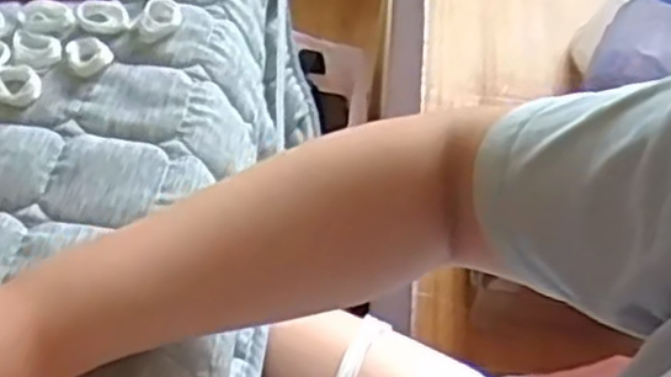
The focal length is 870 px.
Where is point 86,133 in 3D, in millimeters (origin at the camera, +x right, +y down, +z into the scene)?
(-149, -33, 528)

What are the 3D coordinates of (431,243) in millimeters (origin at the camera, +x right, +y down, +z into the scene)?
(50, 29, 455)

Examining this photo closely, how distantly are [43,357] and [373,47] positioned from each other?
1.257 meters

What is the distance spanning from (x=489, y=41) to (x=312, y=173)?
2.534 feet

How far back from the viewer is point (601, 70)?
1035 mm

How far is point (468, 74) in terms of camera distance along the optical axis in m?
1.096

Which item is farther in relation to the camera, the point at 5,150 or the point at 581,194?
the point at 5,150

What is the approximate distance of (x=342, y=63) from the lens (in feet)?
4.551

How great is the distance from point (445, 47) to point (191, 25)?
552 millimetres

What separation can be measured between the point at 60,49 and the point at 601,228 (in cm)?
36.1

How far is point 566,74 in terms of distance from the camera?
1147 millimetres

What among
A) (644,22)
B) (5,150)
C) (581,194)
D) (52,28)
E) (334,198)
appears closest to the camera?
(581,194)

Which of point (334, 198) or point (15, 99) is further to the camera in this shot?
point (15, 99)

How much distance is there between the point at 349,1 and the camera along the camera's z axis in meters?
1.900

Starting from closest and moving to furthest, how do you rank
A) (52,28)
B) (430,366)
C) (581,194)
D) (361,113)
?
(581,194) < (52,28) < (430,366) < (361,113)

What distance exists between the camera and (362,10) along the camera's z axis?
1.914 m

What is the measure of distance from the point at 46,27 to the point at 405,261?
288 mm

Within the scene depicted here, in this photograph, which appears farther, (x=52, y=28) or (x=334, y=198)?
(x=52, y=28)

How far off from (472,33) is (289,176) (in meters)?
0.772

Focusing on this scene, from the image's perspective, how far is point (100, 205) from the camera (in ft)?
1.617

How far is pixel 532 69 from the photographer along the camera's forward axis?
1133 mm

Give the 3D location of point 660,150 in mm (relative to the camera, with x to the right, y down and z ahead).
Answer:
(126, -15, 337)

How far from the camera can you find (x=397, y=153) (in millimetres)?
433
